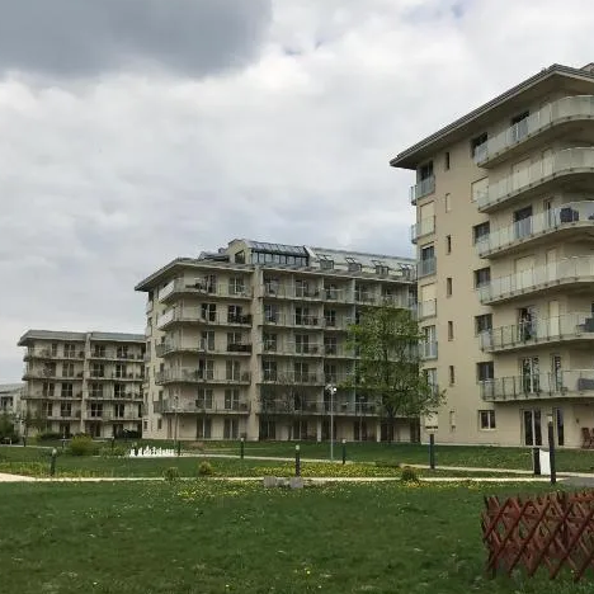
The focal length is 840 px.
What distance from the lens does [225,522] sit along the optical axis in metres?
14.4

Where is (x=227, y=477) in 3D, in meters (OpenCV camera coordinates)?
(-2.20, 5.75, 26.69)

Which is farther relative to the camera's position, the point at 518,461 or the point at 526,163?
the point at 526,163

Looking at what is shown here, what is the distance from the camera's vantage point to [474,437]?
50593 millimetres

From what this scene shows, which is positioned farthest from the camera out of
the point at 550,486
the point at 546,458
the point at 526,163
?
the point at 526,163

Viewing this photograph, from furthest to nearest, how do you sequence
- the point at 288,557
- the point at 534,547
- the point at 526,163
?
the point at 526,163 > the point at 288,557 > the point at 534,547

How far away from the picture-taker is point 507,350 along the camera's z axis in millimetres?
47444

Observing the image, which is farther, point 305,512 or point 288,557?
point 305,512

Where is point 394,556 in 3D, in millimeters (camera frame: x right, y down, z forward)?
(1271, 3395, 10979)

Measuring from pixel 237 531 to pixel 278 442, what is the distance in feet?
206

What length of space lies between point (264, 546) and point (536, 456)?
57.9 feet

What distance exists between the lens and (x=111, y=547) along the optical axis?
11810 millimetres

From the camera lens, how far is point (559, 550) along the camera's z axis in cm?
914

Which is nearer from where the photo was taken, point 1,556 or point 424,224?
point 1,556

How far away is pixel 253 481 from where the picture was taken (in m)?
24.4

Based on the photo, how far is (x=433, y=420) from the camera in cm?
5463

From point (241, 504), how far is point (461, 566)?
25.6ft

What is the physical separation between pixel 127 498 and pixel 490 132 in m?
39.3

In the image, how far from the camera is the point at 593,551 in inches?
347

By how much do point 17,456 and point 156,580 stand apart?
3862 cm

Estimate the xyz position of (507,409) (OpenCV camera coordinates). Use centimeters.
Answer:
(1207, 645, 4810)

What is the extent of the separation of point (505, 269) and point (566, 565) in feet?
135

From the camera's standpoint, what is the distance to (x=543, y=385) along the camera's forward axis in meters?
44.5
